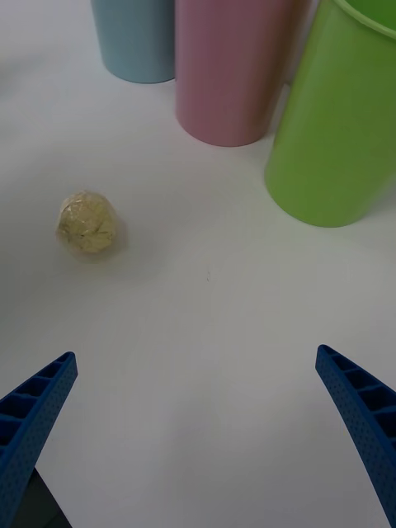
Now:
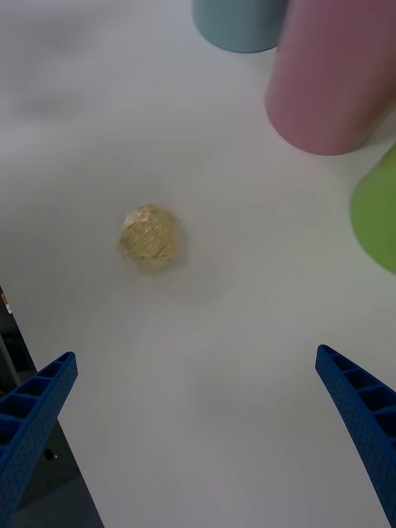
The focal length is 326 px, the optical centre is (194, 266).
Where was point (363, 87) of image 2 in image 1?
[245, 77]
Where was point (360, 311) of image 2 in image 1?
[294, 260]
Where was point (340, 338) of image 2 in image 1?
[282, 286]
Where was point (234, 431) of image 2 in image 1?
[203, 391]
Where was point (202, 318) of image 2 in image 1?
[151, 292]
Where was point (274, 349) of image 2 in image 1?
[225, 306]
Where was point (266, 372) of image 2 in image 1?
[222, 328]
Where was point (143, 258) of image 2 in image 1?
[82, 236]
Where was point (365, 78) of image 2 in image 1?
[244, 68]
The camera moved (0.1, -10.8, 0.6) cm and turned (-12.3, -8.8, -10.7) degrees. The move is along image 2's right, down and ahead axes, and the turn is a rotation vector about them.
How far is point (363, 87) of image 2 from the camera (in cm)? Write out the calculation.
Match in image 1: (245, 77)
Lens distortion: small
With the camera's turn undone = (245, 77) rotated by (12.3, 8.8, 10.7) degrees = (362, -23)
Parallax in y = -23 - 87 = -110 px
Pixels from centre = -23 - 266 = -289 px
Depth = (focal length * move down - pixels from centre * move ahead) / parallax = (326 * (-10.8) - (-289) * 0.6) / (-110) = (-3520.8 - (-173.4)) / (-110) = -3347.4 / (-110) = 30.4 cm
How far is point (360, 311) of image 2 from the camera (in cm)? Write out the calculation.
Match in image 1: (294, 260)
Lens distortion: small
With the camera's turn undone = (294, 260) rotated by (12.3, 8.8, 10.7) degrees = (361, 212)
Parallax in y = 212 - 311 = -99 px
Pixels from centre = 212 - 266 = -54 px
Depth = (focal length * move down - pixels from centre * move ahead) / parallax = (326 * (-10.8) - (-54) * 0.6) / (-99) = (-3520.8 - (-32.4)) / (-99) = -3488.4 / (-99) = 35.2 cm
